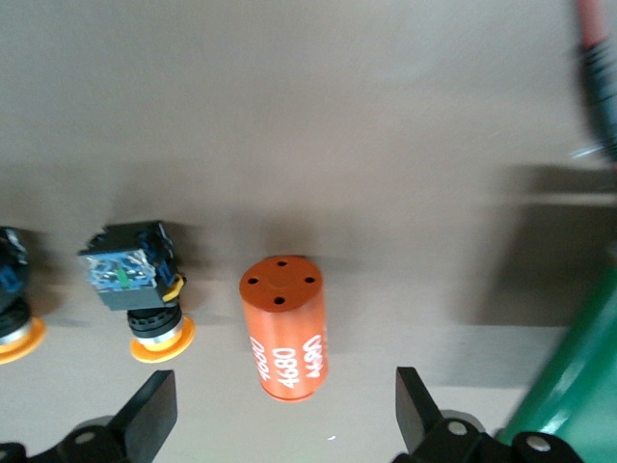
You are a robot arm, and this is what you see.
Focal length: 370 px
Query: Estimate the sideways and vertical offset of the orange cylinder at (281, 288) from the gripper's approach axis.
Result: 5 millimetres to the left / 31 millimetres up
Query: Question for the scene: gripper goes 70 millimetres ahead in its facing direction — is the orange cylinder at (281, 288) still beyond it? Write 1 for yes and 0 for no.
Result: 0
